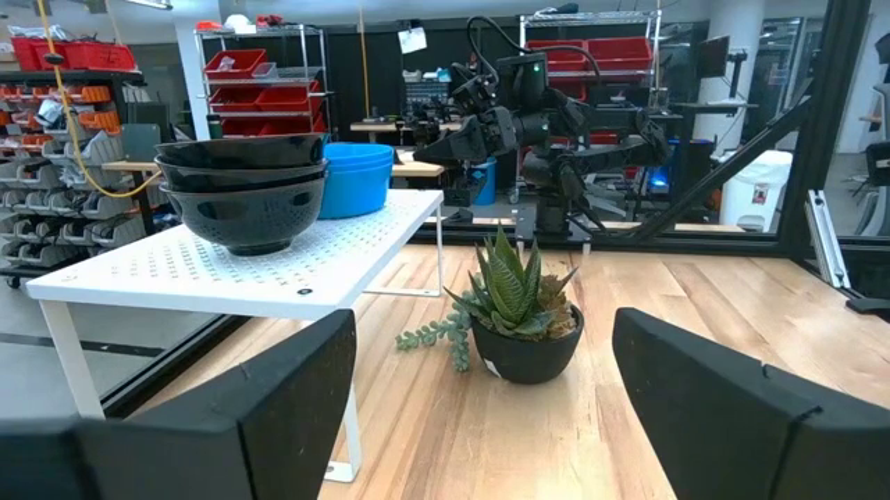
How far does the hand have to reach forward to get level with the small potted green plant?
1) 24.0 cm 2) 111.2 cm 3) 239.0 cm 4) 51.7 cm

1

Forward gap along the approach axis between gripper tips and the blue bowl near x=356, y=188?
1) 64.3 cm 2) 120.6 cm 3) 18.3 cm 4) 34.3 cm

4

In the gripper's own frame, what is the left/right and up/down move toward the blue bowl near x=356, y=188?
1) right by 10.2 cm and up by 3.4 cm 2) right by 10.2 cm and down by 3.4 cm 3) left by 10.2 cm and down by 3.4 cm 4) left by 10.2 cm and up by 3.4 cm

3

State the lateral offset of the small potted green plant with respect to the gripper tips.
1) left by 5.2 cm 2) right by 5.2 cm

2

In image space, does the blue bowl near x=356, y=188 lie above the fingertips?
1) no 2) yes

2

